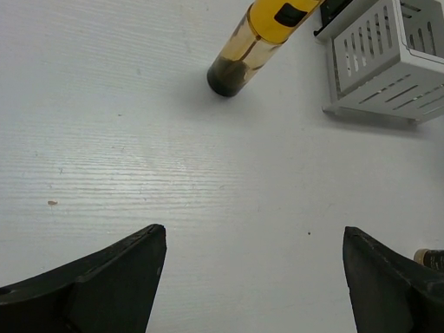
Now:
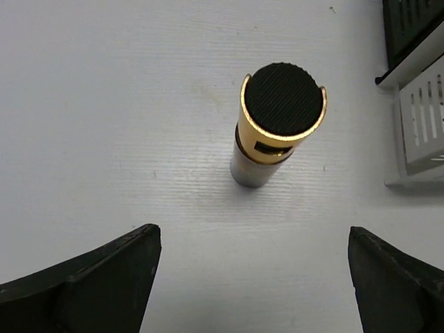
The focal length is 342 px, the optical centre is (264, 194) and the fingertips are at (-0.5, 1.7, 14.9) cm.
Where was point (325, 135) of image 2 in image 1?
[280, 66]
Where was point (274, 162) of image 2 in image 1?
[276, 43]
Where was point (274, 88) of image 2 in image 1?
out of view
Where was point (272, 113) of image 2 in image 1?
out of view
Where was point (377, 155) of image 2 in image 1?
[316, 88]
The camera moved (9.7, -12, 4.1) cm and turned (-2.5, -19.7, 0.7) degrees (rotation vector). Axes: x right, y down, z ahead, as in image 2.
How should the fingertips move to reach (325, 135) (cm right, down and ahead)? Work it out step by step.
Match in image 1: (280, 66)
Lens distortion: small
Corrected for the turn = (280, 66) rotated by (2.5, 19.7, -0.7) degrees = (404, 36)
Parallax in y = 36 - 135 = -99 px
Pixels from centre = 36 - 194 = -158 px
Depth = (focal length * move down - pixels from centre * move ahead) / parallax = (342 * (-12) - (-158) * 4.1) / (-99) = (-4104 - (-647.8)) / (-99) = -3456.2 / (-99) = 34.9 cm
Right of the camera = (x - centre x) * depth / focal length = (325 - 264) * 34.9 / 342 = 6.2 cm
Down from the camera = (y - centre y) * depth / focal length = (135 - 194) * 34.9 / 342 = -6.0 cm
Offset = (right, down, depth) - fingertips = (6.2, -6.0, 34.9) - (-0.5, 1.7, 14.9) = (6.7, -7.7, 20.0) cm
Between the fingers? no
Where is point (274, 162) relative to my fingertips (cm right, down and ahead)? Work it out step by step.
Match in image 1: (276, 43)
Lens distortion: small
Corrected for the turn = (276, 43) rotated by (2.5, 19.7, -0.7) degrees = (400, 11)
Parallax in y = 11 - 162 = -151 px
Pixels from centre = 11 - 194 = -183 px
Depth = (focal length * move down - pixels from centre * move ahead) / parallax = (342 * (-12) - (-183) * 4.1) / (-151) = (-4104 - (-750.3)) / (-151) = -3353.7 / (-151) = 22.2 cm
Right of the camera = (x - centre x) * depth / focal length = (274 - 264) * 22.2 / 342 = 0.6 cm
Down from the camera = (y - centre y) * depth / focal length = (162 - 194) * 22.2 / 342 = -2.1 cm
Offset = (right, down, depth) - fingertips = (0.6, -2.1, 22.2) - (-0.5, 1.7, 14.9) = (1.1, -3.8, 7.3) cm
Between the fingers? no
